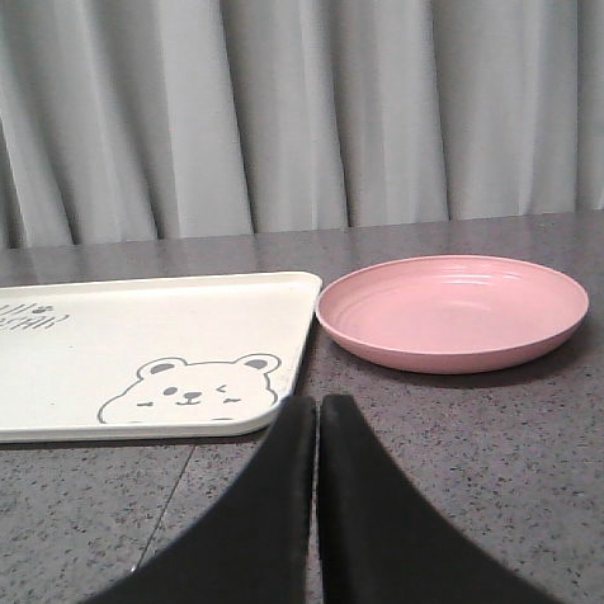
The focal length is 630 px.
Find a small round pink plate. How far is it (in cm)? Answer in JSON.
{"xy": [430, 314], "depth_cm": 50.3}
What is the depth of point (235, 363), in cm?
45.2
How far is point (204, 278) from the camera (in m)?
0.62
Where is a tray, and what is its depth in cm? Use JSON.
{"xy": [180, 355], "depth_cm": 47.6}
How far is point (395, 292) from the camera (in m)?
0.54
